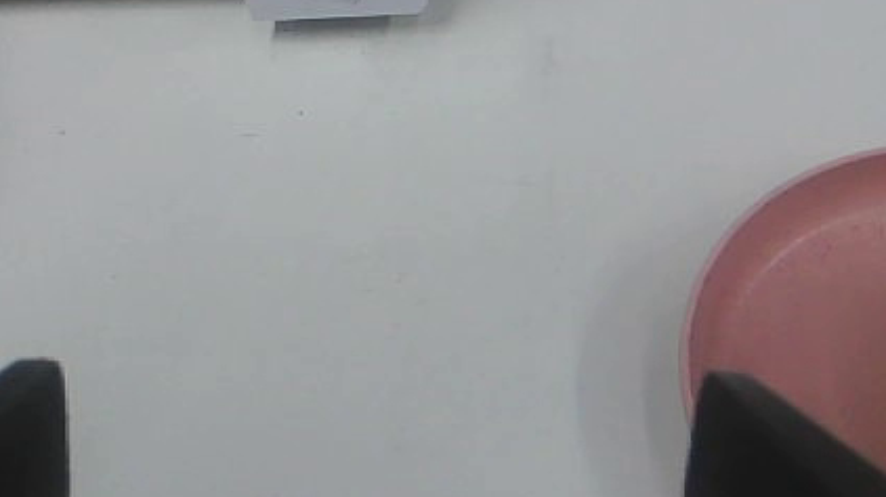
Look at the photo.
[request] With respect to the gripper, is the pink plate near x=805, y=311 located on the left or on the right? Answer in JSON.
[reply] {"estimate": "right"}
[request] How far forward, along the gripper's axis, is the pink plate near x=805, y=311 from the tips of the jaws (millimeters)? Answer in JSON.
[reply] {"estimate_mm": 234}
